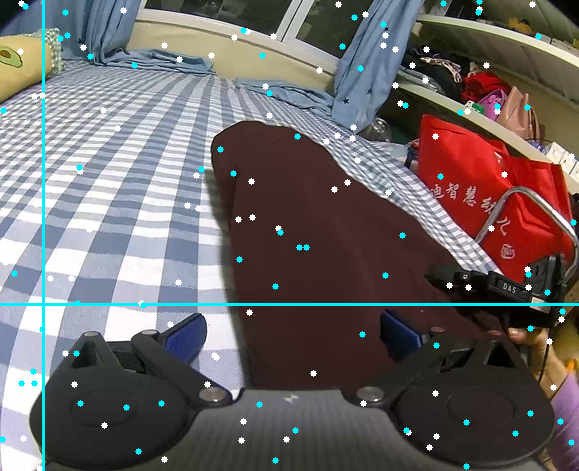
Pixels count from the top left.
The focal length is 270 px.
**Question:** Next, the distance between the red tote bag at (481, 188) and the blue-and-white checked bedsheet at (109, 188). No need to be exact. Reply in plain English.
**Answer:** Straight-line distance, the red tote bag at (481, 188) to the blue-and-white checked bedsheet at (109, 188): 77 centimeters.

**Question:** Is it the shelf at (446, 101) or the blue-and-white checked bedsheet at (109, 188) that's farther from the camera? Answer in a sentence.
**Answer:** Of the shelf at (446, 101) and the blue-and-white checked bedsheet at (109, 188), the one farther from the camera is the shelf.

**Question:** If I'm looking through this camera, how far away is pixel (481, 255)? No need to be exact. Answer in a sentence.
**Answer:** The distance between the lens and pixel (481, 255) is 56 centimeters.

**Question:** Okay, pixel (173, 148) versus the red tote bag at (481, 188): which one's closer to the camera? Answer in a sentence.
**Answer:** Comparing pixel (173, 148) with the red tote bag at (481, 188), the nearer to the camera is pixel (173, 148).

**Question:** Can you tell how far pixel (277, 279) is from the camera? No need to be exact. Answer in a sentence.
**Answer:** The photo places pixel (277, 279) at a depth of 18 centimeters.

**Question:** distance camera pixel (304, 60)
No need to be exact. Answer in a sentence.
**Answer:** From where the picture was taken, pixel (304, 60) is about 123 centimeters away.

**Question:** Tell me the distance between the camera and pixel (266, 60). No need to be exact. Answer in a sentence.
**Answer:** The distance between the camera and pixel (266, 60) comes out to 118 centimeters.

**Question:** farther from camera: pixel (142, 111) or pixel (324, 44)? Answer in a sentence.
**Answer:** Of pixel (142, 111) and pixel (324, 44), the more remote from the camera is pixel (324, 44).

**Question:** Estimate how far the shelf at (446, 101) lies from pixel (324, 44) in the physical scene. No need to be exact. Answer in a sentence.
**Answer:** The actual distance between pixel (324, 44) and the shelf at (446, 101) is close to 81 centimeters.

